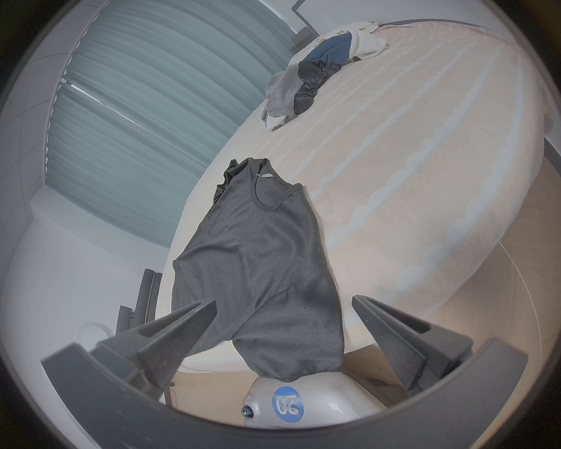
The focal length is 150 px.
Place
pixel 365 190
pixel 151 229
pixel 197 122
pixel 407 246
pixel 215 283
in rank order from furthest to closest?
pixel 151 229, pixel 197 122, pixel 215 283, pixel 365 190, pixel 407 246

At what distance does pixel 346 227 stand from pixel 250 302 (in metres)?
0.157

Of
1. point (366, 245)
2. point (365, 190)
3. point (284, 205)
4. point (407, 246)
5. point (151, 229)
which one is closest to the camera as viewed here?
point (407, 246)

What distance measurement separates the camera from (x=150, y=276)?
1685 mm

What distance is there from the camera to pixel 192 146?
134.5cm

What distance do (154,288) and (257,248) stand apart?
2.367m

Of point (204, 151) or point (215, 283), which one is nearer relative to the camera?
point (215, 283)

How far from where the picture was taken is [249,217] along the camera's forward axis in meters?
0.292

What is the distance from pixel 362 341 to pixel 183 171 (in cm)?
196.2

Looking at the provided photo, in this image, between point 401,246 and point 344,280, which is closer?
point 401,246

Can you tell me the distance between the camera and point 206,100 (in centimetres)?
109.2

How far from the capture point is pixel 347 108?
0.770ft

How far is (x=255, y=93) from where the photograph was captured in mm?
1171

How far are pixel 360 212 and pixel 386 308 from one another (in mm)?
105

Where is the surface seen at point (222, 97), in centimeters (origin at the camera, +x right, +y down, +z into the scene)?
(-55.5, -121.1, 111.6)

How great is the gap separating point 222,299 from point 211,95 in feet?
5.504

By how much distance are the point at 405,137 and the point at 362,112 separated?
10.8 cm

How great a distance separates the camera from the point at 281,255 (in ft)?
0.633

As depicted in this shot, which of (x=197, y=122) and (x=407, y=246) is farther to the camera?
(x=197, y=122)

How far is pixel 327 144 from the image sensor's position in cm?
23.3

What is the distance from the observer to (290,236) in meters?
0.197

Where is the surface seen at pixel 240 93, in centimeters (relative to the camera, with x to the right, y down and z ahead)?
(-37.9, -125.0, 113.8)

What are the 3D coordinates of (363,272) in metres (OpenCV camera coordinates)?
(0.076, 0.044, 0.124)
